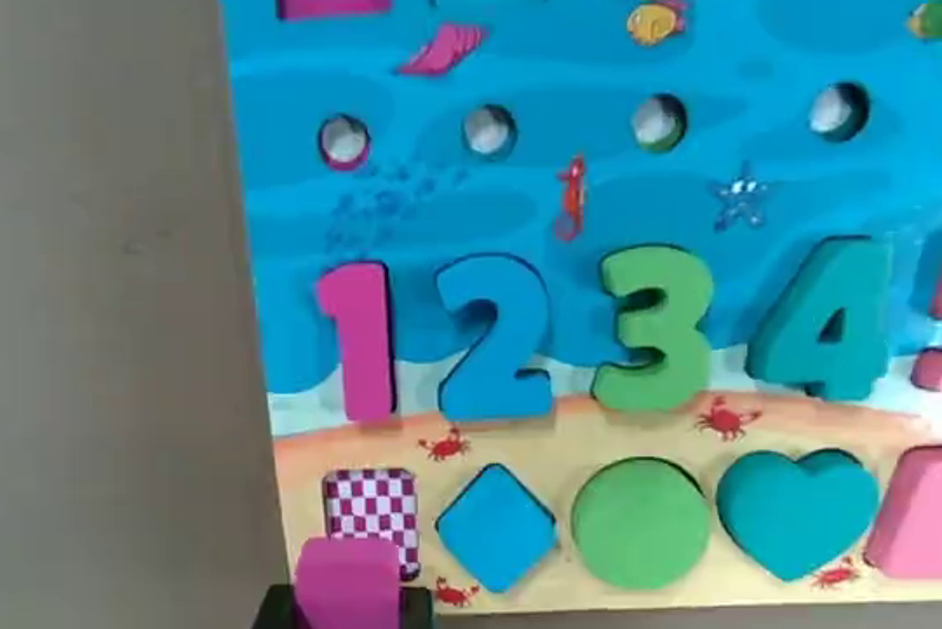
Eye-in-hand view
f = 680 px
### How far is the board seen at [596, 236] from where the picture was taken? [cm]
I'd estimate 15.3 centimetres.

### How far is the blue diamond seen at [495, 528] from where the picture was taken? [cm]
I'd estimate 17.0 centimetres.

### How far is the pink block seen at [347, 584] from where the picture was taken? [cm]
I'd estimate 13.8 centimetres.

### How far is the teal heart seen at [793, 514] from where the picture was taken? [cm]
I'd estimate 16.4 centimetres.

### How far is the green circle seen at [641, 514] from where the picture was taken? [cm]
I'd estimate 16.6 centimetres.

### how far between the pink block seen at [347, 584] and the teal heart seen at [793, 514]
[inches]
I get 4.4 inches.

